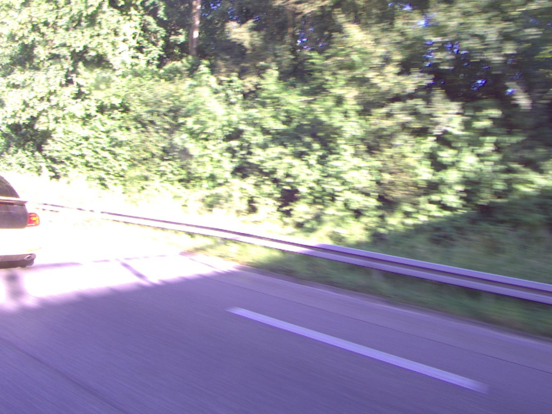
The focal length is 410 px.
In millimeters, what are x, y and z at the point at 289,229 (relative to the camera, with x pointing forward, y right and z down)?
(12561, 431, 673)

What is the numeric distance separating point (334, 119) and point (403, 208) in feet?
9.95

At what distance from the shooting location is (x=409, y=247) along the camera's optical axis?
1004 centimetres

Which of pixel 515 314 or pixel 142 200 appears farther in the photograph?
pixel 142 200

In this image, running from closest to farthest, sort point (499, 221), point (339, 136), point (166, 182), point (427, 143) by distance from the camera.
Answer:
point (499, 221), point (427, 143), point (339, 136), point (166, 182)

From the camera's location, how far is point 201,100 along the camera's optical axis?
46.0 feet

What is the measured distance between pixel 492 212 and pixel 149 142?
479 inches

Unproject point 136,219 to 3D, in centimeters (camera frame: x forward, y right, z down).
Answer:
(1188, -409, 35)

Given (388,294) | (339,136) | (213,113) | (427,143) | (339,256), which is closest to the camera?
(388,294)

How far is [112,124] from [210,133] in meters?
5.49

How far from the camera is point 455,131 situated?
10517mm

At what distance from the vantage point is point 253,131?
13656mm

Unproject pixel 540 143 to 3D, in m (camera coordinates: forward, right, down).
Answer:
(11.05, 7.21, -1.68)

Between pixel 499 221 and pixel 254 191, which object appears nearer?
pixel 499 221

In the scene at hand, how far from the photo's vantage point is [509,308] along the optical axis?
6823 mm

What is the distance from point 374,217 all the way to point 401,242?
1.27m

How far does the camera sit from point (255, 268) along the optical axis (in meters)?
9.24

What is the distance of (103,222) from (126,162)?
5120 millimetres

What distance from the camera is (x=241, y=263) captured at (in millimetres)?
9476

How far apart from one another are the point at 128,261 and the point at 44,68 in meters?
14.4

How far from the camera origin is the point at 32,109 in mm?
18007

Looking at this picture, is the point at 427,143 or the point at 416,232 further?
the point at 427,143

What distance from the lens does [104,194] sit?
1702 centimetres
